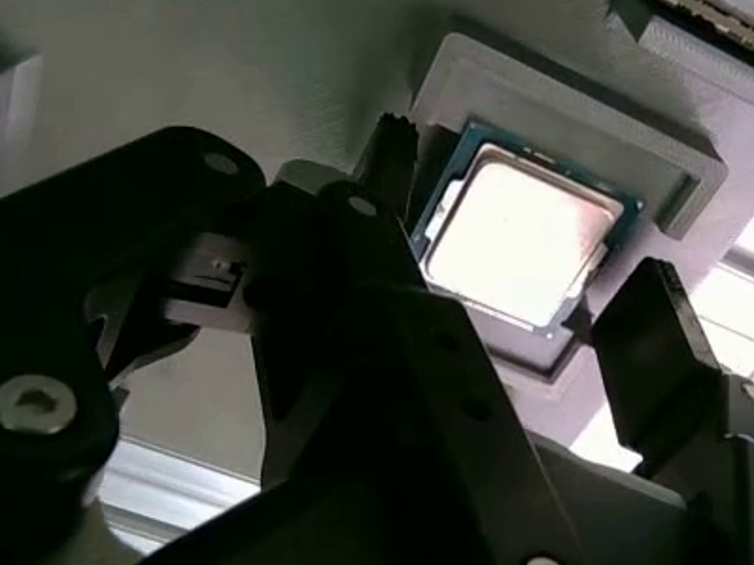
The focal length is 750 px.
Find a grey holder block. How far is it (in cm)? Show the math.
Pixel: (511, 89)
Endpoints: (429, 66), (710, 196)
Size in the image = √((710 − 429)² + (196 − 66)²) = 310 px
Actual size ≈ 5.8 cm
Depth = focal length × actual size ÷ size in the image = 750 × 5.8 ÷ 310 = 14.0 cm
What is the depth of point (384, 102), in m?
0.14
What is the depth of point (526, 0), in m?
0.13
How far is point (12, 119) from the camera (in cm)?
14.6
